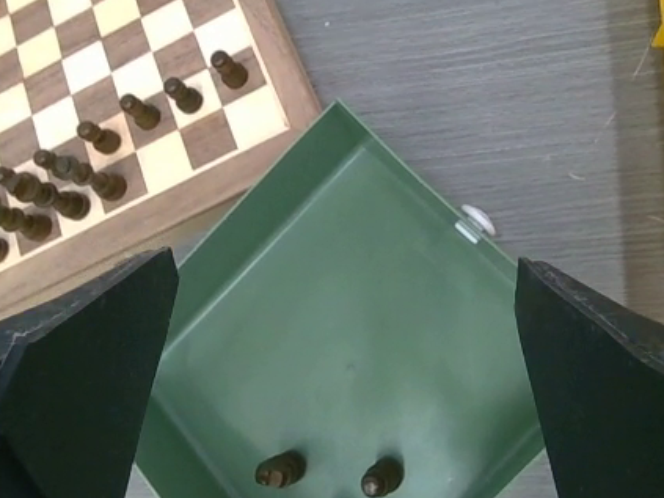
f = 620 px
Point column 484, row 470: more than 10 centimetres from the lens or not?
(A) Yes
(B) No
(A) Yes
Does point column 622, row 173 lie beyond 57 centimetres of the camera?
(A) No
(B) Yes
(A) No
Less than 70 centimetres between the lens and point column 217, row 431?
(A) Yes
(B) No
(A) Yes
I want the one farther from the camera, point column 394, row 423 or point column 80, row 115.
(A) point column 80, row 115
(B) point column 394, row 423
(A) point column 80, row 115
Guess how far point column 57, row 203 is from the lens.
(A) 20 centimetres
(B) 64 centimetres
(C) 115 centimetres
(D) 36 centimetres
(D) 36 centimetres
